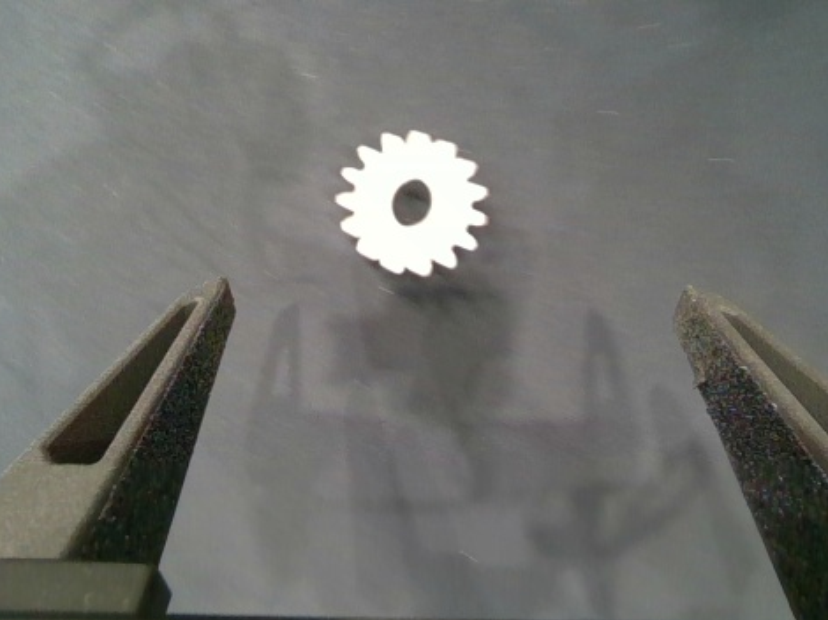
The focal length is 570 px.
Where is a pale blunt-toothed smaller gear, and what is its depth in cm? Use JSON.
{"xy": [416, 157], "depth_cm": 17.2}
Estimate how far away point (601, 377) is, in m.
0.20
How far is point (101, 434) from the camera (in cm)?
8.4
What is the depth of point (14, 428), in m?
0.19
